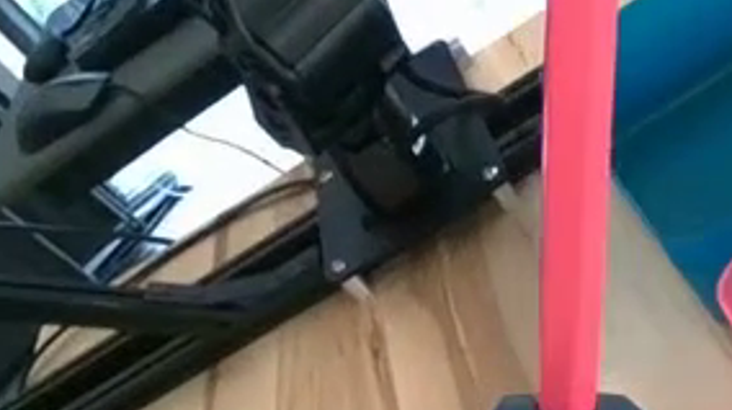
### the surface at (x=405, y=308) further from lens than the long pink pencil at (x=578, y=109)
Yes

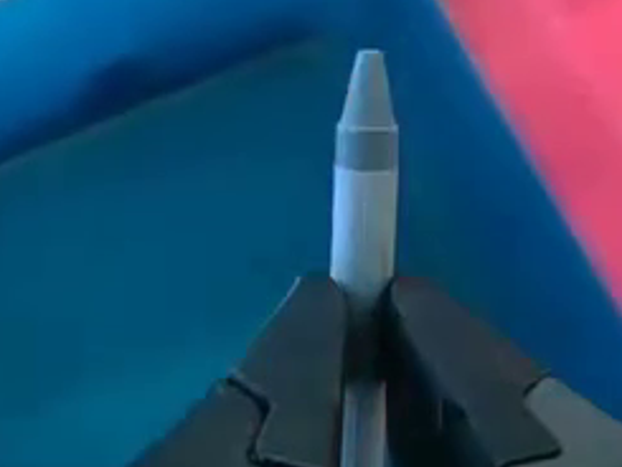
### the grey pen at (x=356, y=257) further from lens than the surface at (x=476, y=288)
No

